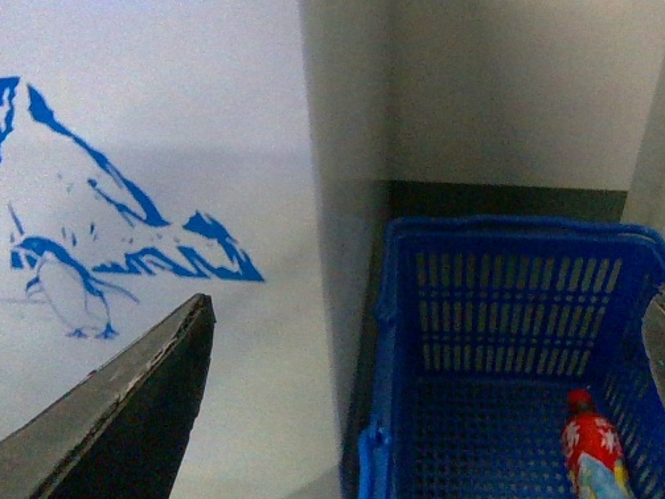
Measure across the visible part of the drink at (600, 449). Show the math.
Actual span ≈ 6.4 cm
Edges: (567, 460), (620, 444)
Span in pixels = √((620 − 567)² + (460 − 444)²) = 55 px
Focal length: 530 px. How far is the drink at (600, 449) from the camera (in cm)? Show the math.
Depth = focal length × actual span ÷ span in pixels = 530 × 6.4 ÷ 55 = 61.7 cm
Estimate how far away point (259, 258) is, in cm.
33.7
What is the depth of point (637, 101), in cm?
75.5
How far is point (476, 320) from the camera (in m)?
0.703
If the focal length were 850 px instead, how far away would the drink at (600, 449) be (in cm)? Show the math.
Depth = focal length × actual span ÷ span in pixels = 850 × 6.4 ÷ 55 = 98.9 cm
